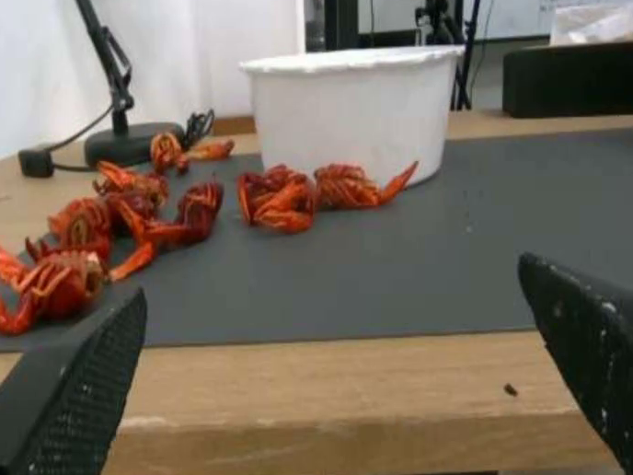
<question>The spot at 242,238 — depth?</question>
<answer>About 33.9 cm</answer>
<question>Report the point-to-point distance between the spot at 242,238 and the spot at 45,256.</question>
<answer>About 13.3 cm</answer>
<question>what is distance of the spot at 51,267 to the camera</question>
<answer>About 23.7 cm</answer>
<question>i need the depth for the spot at 481,406</question>
<answer>About 18.2 cm</answer>
<question>80 cm: is the spot at 477,206 farther than that from the camera? Reply YES or NO.</question>
<answer>NO</answer>
<question>How far back from the lens is the spot at 420,25?</question>
<answer>About 215.5 cm</answer>
